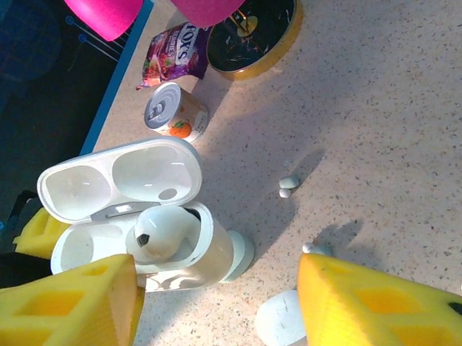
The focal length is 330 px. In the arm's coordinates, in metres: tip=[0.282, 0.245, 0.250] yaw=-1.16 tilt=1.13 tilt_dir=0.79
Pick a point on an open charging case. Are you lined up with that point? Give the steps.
Open charging case: pixel (214, 254)
Spot straight below the gripper: (216, 270)
Gap right in the picture ≈ 0.001 m
Gap up in the picture ≈ 0.004 m
Picture right, in the arm's axes = (cos(yaw), sin(yaw)) = (cos(-1.16), sin(-1.16)) = (0.399, -0.917)
Picture up, in the arm's axes = (-sin(yaw), cos(yaw)) = (0.917, 0.399)
Move = gap right × picture right + gap up × picture up = 0.001 × (0.399, -0.917) + 0.004 × (0.917, 0.399) = (0.004, 0.001) m
Goal = tip + move = (0.282, 0.245) + (0.004, 0.001) = (0.286, 0.246) m
Distance to move = √(0.004² + 0.001²) = 0.004 m
Lined up (within 0.02 m)? 0.004 < 0.02, so yes
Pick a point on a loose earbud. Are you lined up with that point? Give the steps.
Loose earbud: pixel (287, 186)
Spot straight below the gripper: (216, 270)
Gap right in the picture ≈ -0.078 m (as if seen from straight overhead; perspective puts the point's pixel right of the landing spot)
Gap up in the picture ≈ 0.124 m
Picture right, in the arm's axes = (cos(yaw), sin(yaw)) = (cos(-1.16), sin(-1.16)) = (0.399, -0.917)
Picture up, in the arm's axes = (-sin(yaw), cos(yaw)) = (0.917, 0.399)
Move = gap right × picture right + gap up × picture up = -0.078 × (0.399, -0.917) + 0.124 × (0.917, 0.399) = (0.083, 0.121) m
Goal = tip + move = (0.282, 0.245) + (0.083, 0.121) = (0.365, 0.366) m
Distance to move = √(0.083² + 0.121²) = 0.147 m
Lined up (within 0.02 m)? 0.147 ≥ 0.02, so no
